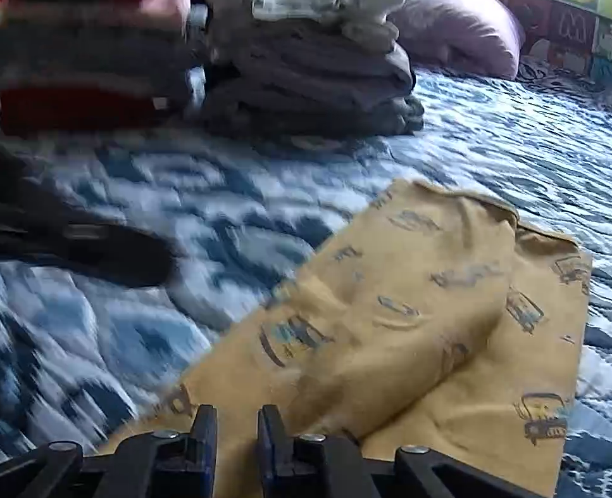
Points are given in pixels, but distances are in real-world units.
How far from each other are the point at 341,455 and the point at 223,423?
84 millimetres

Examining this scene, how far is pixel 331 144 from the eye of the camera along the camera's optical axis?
0.450 metres

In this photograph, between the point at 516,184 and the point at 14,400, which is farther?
the point at 516,184

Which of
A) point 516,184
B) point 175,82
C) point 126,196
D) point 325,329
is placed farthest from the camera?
point 175,82

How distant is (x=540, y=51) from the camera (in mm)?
1462

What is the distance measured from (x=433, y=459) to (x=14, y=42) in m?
0.528

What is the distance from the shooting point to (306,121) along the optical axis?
47.3 cm

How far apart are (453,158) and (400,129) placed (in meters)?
0.080

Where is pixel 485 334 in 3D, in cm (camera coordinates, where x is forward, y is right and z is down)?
(20.1, 8.2, 3.6)

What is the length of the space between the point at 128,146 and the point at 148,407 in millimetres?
314

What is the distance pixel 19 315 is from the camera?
7.85 inches

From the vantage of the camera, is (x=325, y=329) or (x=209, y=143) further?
(x=209, y=143)

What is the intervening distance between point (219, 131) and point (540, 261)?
31.7 centimetres

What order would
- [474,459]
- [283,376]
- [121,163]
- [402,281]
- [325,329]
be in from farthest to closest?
[121,163] → [402,281] → [325,329] → [283,376] → [474,459]

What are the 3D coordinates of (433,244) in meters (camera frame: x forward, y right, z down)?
(0.275, 0.076, -0.004)

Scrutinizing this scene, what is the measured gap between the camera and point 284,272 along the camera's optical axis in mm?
251

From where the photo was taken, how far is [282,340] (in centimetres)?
19.9

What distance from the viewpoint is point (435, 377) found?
178mm

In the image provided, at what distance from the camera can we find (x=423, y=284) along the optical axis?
23.4cm

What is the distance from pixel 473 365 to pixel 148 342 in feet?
0.467

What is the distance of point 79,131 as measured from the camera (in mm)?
463

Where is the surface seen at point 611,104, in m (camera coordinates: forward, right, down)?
(1.266, 1.017, -0.495)
